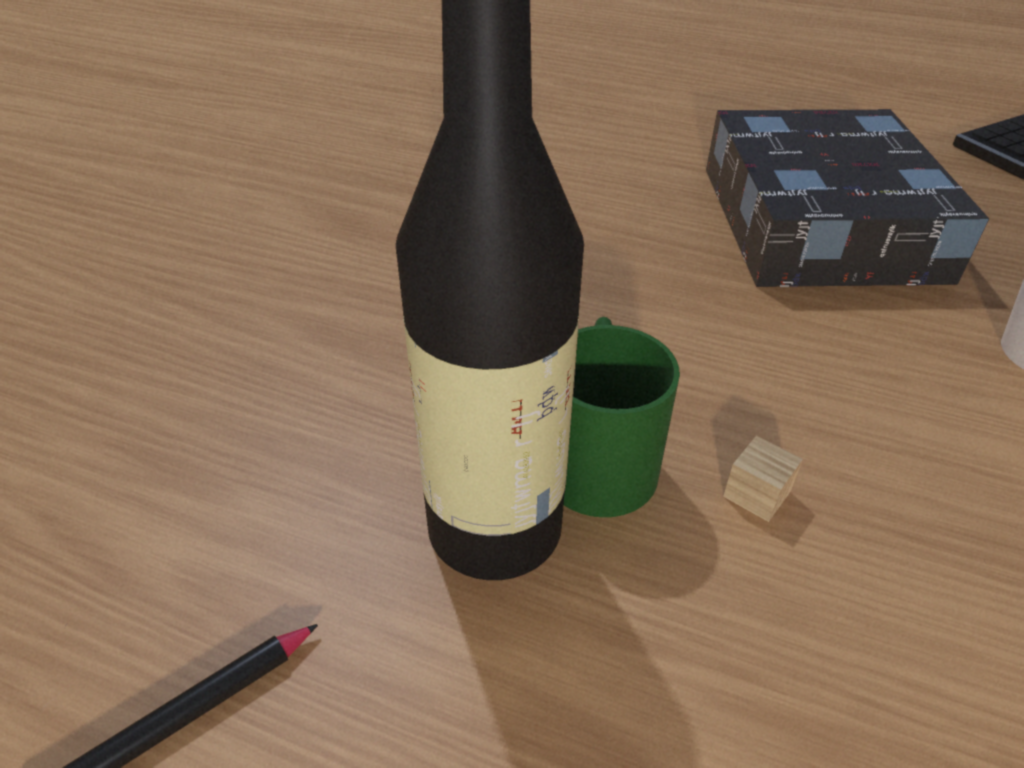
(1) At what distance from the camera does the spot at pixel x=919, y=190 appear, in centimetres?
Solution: 59.9 centimetres
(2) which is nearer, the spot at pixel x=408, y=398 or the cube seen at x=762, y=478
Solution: The cube seen at x=762, y=478
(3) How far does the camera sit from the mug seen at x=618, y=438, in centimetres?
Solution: 39.9 centimetres
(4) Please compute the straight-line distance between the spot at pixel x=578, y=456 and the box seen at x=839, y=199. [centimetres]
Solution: 32.7 centimetres
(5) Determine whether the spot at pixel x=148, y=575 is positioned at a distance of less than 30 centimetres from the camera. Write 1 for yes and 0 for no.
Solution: 0
